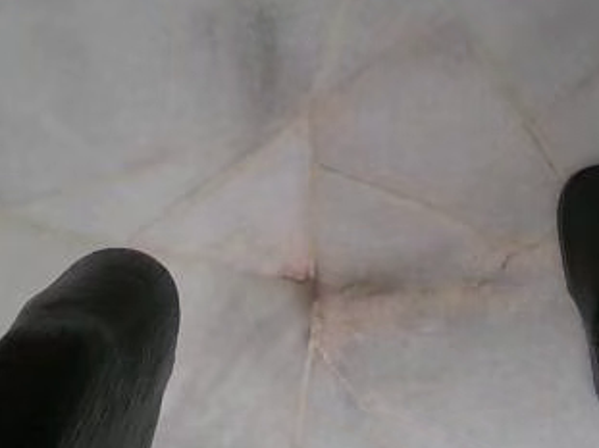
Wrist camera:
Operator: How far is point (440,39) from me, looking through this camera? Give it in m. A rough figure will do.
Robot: 0.59 m.
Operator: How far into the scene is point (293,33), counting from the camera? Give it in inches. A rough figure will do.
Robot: 25 in.
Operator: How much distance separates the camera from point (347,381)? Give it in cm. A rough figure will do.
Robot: 62 cm.
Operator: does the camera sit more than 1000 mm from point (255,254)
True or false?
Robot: False.
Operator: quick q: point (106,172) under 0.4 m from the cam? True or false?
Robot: False.
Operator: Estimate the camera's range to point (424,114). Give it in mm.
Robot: 597 mm.
